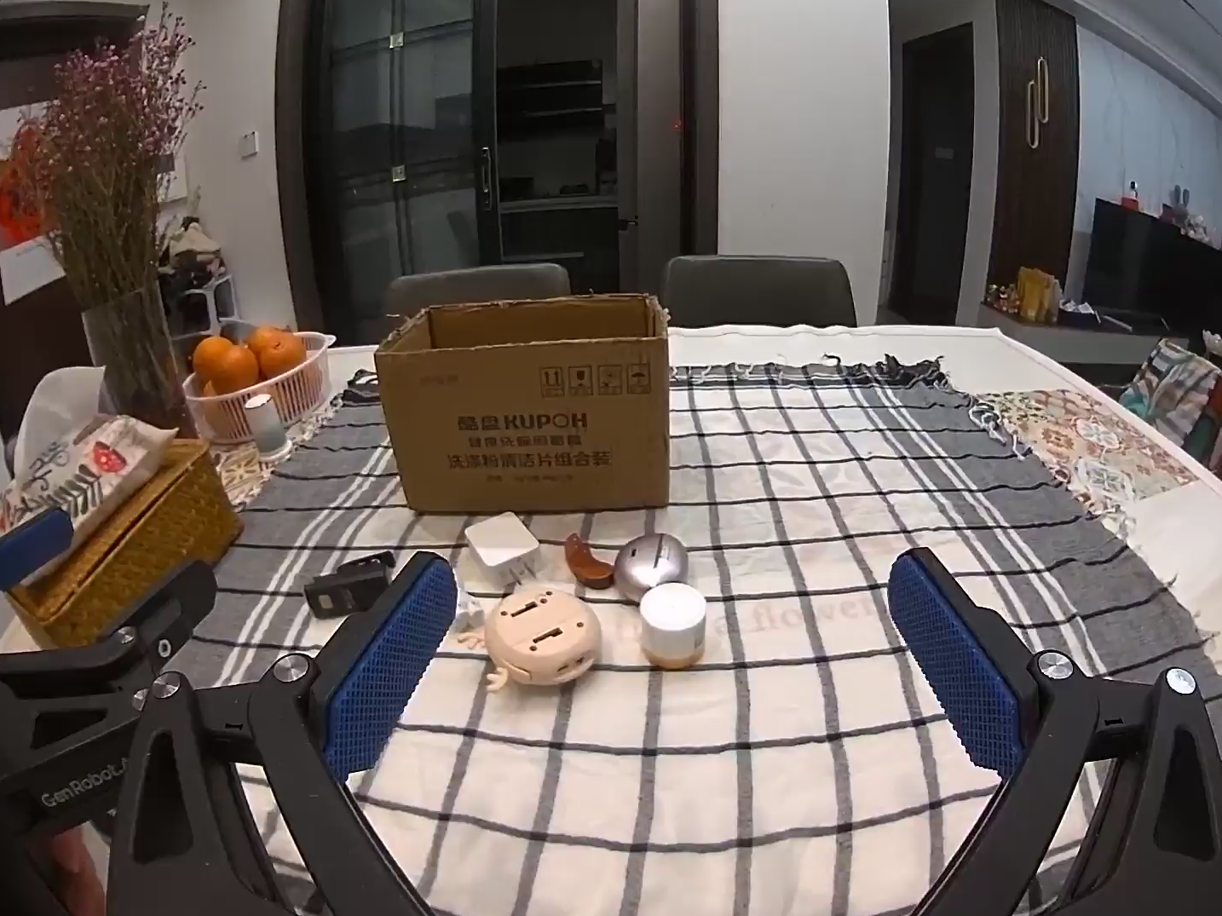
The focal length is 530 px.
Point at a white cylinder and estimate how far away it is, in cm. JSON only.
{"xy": [673, 607], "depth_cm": 29.5}
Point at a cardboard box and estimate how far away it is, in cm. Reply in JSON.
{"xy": [527, 406], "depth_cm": 38.7}
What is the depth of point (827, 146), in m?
1.524
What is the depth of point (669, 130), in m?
1.690
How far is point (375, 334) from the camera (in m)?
1.796
